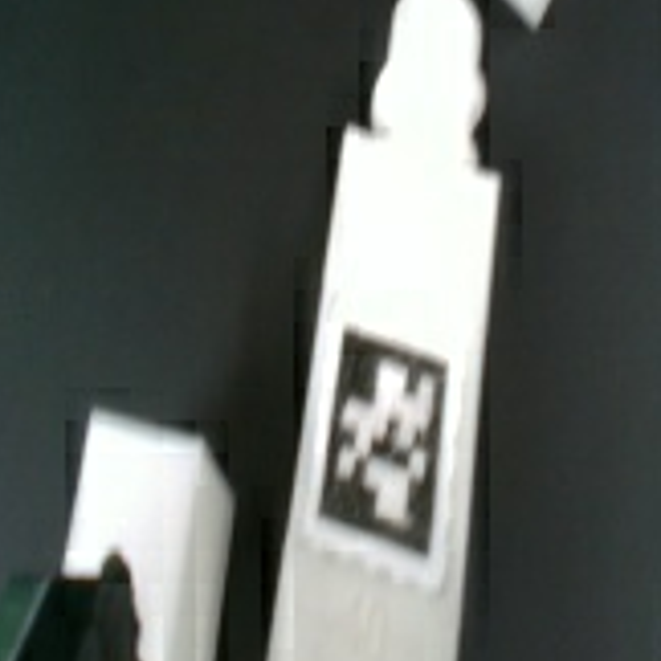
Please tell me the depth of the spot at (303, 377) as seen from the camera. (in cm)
14.5 cm

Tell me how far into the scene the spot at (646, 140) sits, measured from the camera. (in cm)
14.9 cm

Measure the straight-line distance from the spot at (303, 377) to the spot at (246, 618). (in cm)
3.1 cm

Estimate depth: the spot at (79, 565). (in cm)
11.0 cm

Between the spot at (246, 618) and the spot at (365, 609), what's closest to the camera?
the spot at (365, 609)

